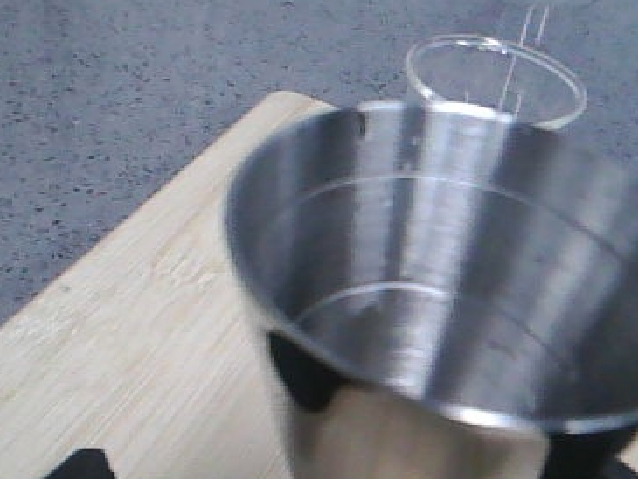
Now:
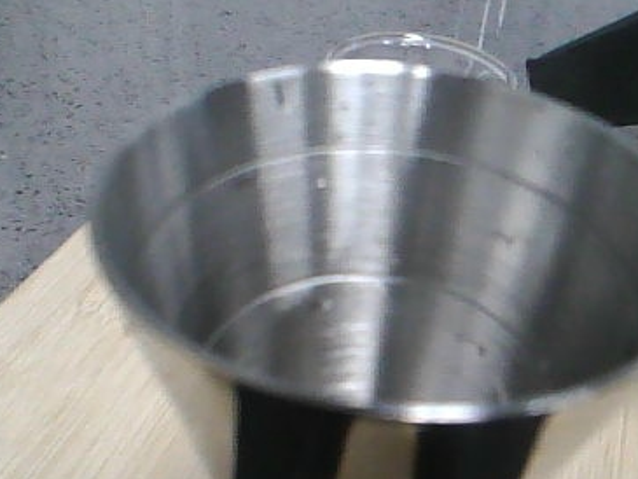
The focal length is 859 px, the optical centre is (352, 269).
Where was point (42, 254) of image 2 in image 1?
[112, 217]
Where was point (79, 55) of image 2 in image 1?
[148, 31]
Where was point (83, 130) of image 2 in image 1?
[150, 103]
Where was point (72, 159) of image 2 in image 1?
[140, 131]
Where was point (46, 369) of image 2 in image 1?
[123, 323]
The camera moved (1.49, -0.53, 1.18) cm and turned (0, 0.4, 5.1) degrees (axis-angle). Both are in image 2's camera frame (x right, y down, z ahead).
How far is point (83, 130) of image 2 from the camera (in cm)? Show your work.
Same point in image 1: (150, 103)
Lens distortion: small
Without the rotation = (150, 103) rotated by (0, -0.4, -5.1) degrees = (130, 122)
Disparity in x = 130 - 83 = 47 px
Pixels from centre = 130 - 352 = -222 px
Depth = (focal length * move right - pixels from centre * move ahead) / disparity = (859 * 1.49 - (-222) * 1.18) / 47 = (1279.91 - (-261.96)) / 47 = 1541.87 / 47 = 32.8 cm
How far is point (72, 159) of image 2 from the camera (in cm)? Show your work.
Same point in image 1: (140, 131)
Lens distortion: small
Without the rotation = (140, 131) rotated by (0, -0.4, -5.1) degrees = (122, 150)
Disparity in x = 122 - 72 = 50 px
Pixels from centre = 122 - 352 = -230 px
Depth = (focal length * move right - pixels from centre * move ahead) / disparity = (859 * 1.49 - (-230) * 1.18) / 50 = (1279.91 - (-271.4)) / 50 = 1551.31 / 50 = 31.0 cm
